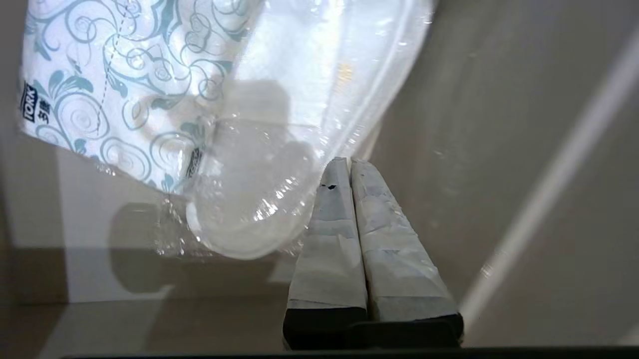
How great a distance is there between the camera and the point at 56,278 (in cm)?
28.0

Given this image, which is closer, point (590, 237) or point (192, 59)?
point (590, 237)

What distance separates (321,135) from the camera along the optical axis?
22.5 centimetres

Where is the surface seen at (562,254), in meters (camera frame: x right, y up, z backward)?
(0.114, -0.033, -0.151)

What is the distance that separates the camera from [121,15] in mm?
179

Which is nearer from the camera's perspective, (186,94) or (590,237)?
(590,237)

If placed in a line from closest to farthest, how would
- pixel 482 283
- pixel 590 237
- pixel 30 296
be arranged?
pixel 590 237 → pixel 482 283 → pixel 30 296

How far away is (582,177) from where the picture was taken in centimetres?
14.4

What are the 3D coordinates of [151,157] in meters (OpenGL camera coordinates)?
(-0.114, 0.018, -0.218)

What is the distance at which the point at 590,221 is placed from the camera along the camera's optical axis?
141 mm

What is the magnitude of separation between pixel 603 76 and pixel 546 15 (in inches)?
1.70

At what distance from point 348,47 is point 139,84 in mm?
131

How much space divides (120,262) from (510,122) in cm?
32.8

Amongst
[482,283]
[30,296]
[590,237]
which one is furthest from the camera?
[30,296]

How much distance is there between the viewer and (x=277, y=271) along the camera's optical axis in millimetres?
348

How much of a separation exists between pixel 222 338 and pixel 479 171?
0.848ft

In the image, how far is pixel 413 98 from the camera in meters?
0.251

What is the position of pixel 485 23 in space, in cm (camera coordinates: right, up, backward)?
(9.7, 9.4, -18.9)

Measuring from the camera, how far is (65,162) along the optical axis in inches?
9.45

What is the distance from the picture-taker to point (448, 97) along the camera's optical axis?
0.217 metres

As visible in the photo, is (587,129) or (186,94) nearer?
(587,129)

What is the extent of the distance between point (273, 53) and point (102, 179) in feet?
0.573

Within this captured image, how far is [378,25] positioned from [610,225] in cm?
15.5
